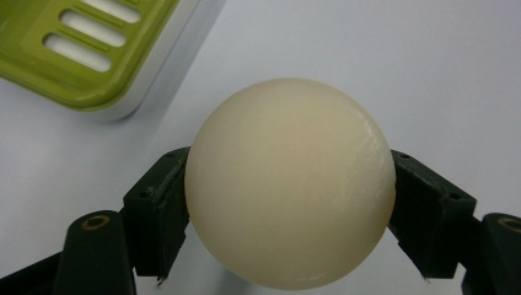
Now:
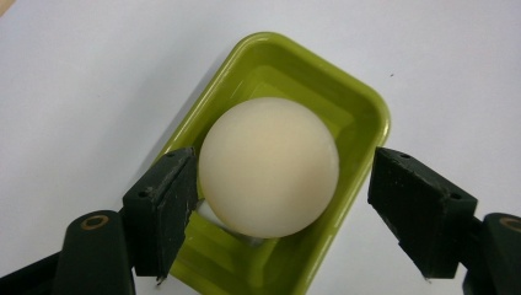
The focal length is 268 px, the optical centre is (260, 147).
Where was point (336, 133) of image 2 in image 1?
out of view
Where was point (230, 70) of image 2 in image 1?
out of view
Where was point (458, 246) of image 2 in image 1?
on the gripper
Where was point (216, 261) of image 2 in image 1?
[63, 81]
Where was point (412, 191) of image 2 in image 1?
on the gripper
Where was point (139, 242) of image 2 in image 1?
on the gripper
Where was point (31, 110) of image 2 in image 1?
out of view
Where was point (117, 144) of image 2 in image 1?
out of view
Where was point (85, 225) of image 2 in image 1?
on the gripper
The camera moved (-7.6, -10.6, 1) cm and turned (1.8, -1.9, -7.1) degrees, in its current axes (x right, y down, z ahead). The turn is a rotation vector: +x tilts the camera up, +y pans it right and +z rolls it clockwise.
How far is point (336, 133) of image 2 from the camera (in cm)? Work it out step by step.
In image 1: out of view, so can't triangulate
Estimated depth ≈ 16.4 cm
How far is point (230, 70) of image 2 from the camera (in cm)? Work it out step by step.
In image 1: out of view, so can't triangulate
Estimated depth ≈ 14.1 cm
